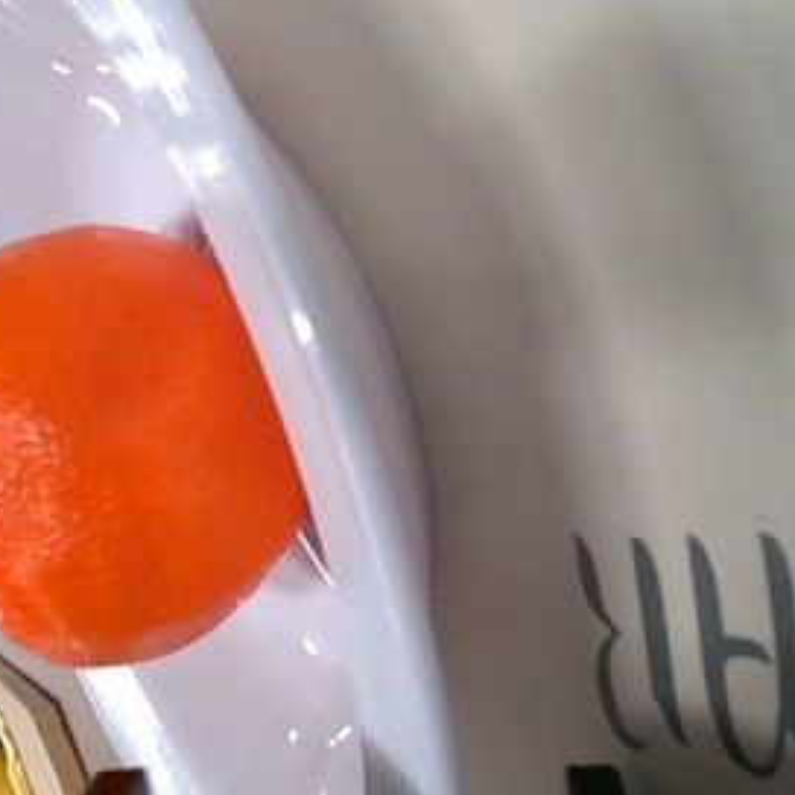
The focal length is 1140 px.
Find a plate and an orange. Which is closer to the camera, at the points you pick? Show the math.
Plate: pixel (217, 135), depth ≈ 10.7 cm
Orange: pixel (86, 445), depth ≈ 15.9 cm
Comparison: 10.7 < 15.9
Closer: plate
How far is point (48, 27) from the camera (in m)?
0.195
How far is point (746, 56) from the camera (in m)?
0.102
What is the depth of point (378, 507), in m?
0.109
